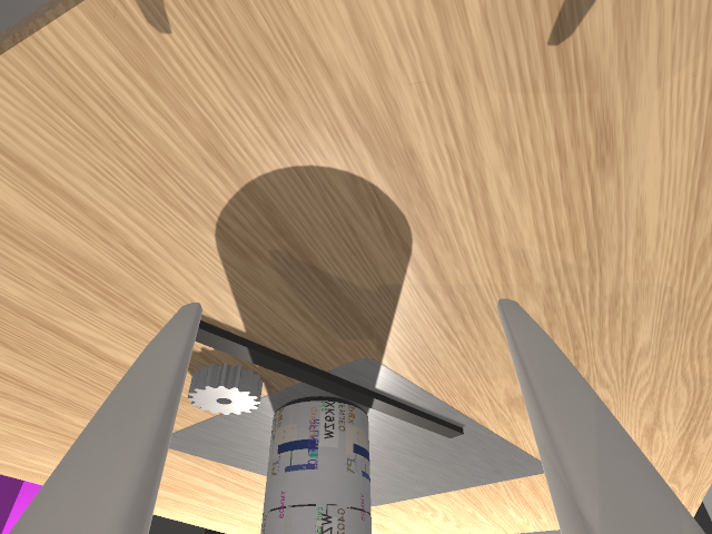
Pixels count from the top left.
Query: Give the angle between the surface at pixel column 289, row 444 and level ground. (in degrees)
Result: Roughly 90°
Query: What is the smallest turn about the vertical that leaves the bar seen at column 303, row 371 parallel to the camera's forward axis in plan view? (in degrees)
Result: Roughly 46°
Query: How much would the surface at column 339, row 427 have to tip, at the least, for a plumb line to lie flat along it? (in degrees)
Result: Roughly 0°
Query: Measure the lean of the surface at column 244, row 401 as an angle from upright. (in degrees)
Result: Roughly 89°
